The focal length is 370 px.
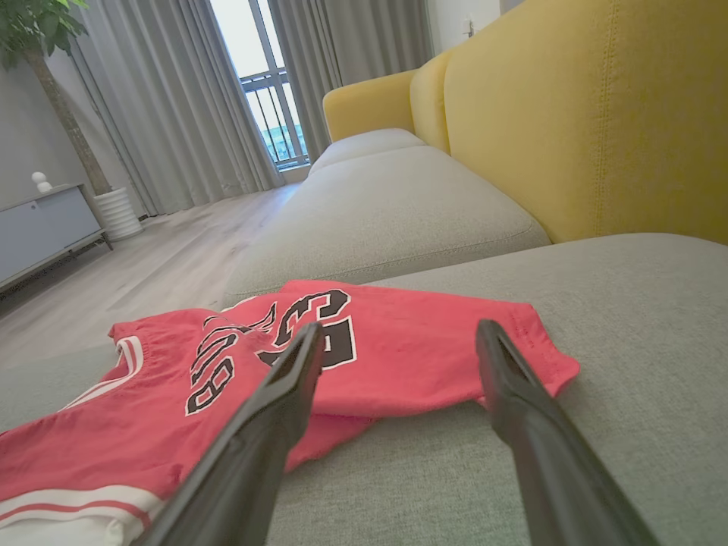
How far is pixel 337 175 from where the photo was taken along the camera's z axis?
121.3cm

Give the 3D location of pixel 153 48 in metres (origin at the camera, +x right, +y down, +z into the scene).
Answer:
(-1.731, -1.847, 3.313)

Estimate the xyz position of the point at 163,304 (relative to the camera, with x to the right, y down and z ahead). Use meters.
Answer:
(-0.828, 0.133, 1.606)

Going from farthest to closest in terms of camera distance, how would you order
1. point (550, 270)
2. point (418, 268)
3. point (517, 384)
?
point (418, 268)
point (550, 270)
point (517, 384)

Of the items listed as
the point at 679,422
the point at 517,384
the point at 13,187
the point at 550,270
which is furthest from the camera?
the point at 13,187

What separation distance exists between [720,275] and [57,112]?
146.19 inches

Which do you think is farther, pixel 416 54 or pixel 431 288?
pixel 416 54

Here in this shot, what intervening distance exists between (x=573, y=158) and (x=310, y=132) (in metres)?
3.29

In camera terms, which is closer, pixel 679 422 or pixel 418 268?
pixel 679 422

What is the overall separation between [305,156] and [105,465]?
375.0 centimetres

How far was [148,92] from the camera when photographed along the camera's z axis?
3444 mm

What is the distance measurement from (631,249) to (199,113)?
382.7cm

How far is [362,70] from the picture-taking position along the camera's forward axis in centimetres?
332.2

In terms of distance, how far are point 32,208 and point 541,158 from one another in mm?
2772

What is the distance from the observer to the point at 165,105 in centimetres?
349.1

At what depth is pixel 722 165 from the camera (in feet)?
1.49

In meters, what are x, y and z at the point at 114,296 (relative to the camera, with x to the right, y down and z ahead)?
(-1.191, 0.118, 1.863)

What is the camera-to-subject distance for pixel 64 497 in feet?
0.70

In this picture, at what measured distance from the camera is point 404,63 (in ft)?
10.81

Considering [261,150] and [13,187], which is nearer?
[13,187]

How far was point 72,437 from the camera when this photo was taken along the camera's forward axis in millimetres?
258

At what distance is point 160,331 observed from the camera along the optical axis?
1.230 ft

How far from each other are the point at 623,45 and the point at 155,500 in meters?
0.62
